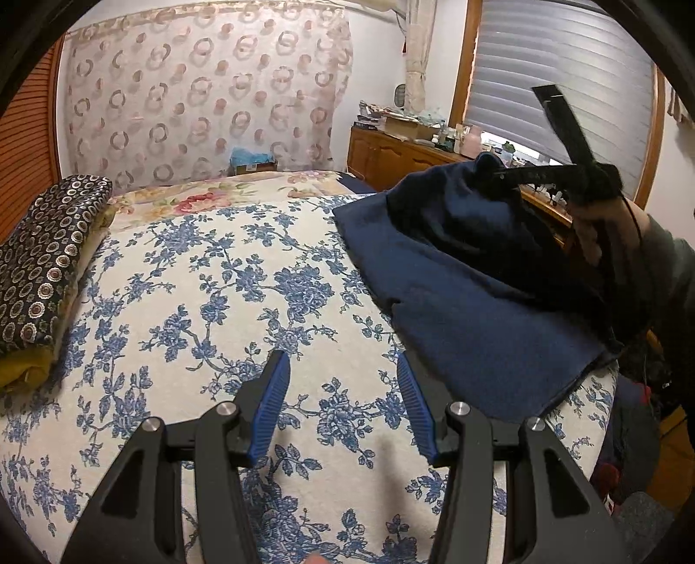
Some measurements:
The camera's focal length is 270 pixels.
**What distance separates pixel <345, 484> from pixel <367, 457>?
A: 2.2 centimeters
B: 4.4 centimeters
C: 8.7 centimeters**
A

**How far is pixel <403, 302> from where the picture was taken?
A: 22.6 centimeters
B: 39.9 centimeters
C: 70.5 centimeters
D: 124.4 centimeters**
A

**Would you say pixel <175, 435> lies more than 9.4 centimeters from where the camera is?
A: No
B: Yes**
A

**How far is pixel <180, 275> from where the picture was taken?
A: 14.6 centimeters
B: 23.2 centimeters
C: 9.2 centimeters
D: 5.8 centimeters**
B

**Could you figure out which of pixel <345, 484> and pixel <377, 411> is farther away?
A: pixel <377, 411>
B: pixel <345, 484>**
A

**Tell me how far into the scene pixel <318, 437> sits, measured from the camera.
A: 27.2 centimeters
B: 14.2 centimeters**
B

